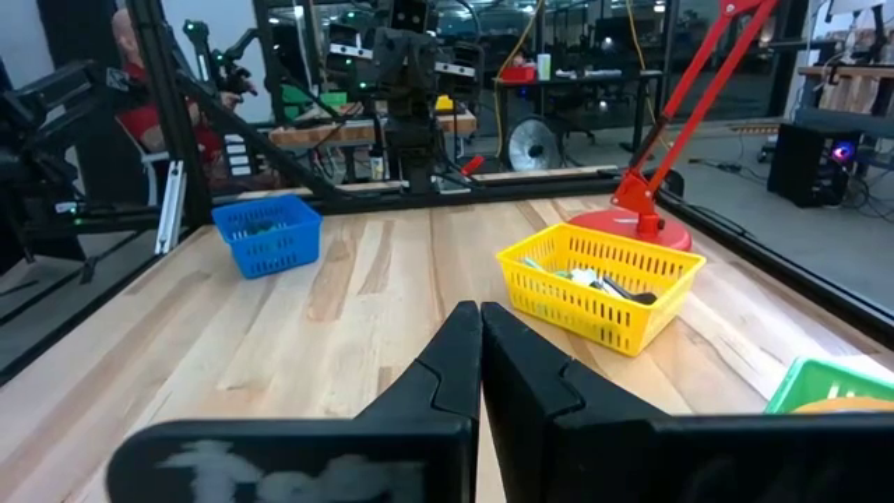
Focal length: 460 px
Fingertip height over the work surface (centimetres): 17.8
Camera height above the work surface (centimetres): 24.1
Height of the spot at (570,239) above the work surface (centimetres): 4.0
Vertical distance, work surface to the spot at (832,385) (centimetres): 4.9
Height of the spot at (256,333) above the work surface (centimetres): 0.0
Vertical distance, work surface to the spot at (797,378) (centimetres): 5.9
